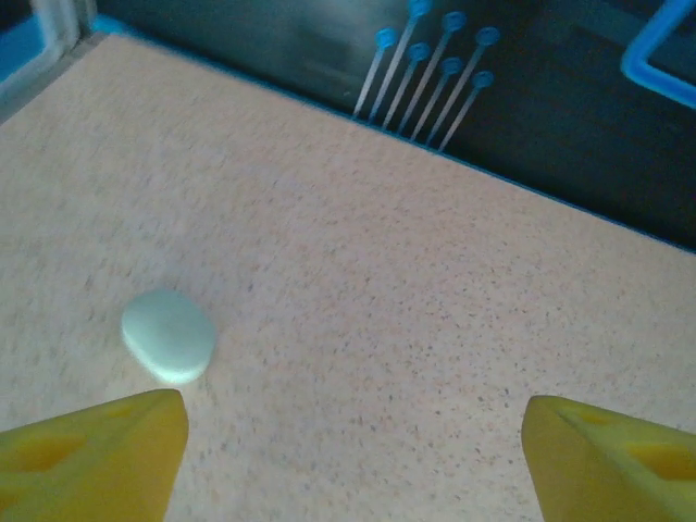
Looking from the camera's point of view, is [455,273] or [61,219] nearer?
[61,219]

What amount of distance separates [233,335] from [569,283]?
1.089ft

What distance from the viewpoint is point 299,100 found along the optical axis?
1.567ft

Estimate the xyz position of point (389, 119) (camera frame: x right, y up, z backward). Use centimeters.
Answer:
(4.9, 16.5, -49.4)

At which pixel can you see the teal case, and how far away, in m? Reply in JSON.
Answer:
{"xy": [166, 336], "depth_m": 0.243}

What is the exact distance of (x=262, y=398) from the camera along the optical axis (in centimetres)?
26.5

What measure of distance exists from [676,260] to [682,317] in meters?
0.099

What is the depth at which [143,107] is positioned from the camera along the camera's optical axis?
385 mm

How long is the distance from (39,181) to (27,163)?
0.020 meters

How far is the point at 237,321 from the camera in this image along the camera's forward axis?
29.1 centimetres

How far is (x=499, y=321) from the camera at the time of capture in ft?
1.197

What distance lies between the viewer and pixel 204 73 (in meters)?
0.441

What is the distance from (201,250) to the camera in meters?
0.315

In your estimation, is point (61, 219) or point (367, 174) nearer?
point (61, 219)

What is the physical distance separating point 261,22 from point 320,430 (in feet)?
1.310

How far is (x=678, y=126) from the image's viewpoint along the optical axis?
1.488ft

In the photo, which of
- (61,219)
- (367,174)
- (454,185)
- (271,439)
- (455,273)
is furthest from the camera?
(454,185)

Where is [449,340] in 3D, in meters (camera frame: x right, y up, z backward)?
(0.081, -0.064, -0.336)
